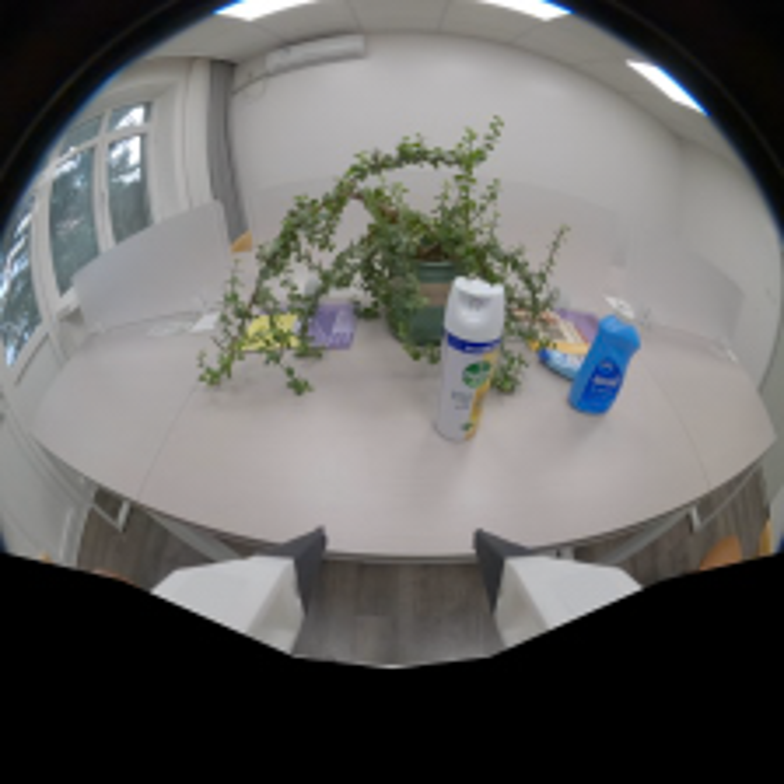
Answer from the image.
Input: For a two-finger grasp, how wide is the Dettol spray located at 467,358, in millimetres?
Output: 57 mm
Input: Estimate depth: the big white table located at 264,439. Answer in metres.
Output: 0.415 m
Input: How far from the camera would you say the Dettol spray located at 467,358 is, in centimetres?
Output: 31.5 cm
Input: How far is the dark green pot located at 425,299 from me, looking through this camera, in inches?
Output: 15.7 in
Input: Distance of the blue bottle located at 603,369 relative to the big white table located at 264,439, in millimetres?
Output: 513 mm
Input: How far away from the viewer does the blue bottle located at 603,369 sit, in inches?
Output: 14.8 in
